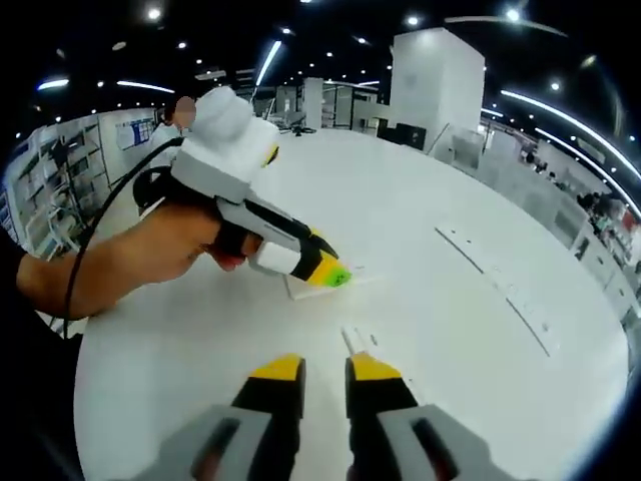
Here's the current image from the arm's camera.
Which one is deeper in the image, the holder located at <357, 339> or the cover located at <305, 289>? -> Probably the cover.
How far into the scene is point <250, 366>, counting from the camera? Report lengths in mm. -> Approximately 151 mm.
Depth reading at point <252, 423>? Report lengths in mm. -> The depth is 49 mm.
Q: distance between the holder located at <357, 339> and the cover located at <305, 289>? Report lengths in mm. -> Around 77 mm, point to point.
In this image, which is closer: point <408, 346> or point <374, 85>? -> Point <408, 346> is closer to the camera.
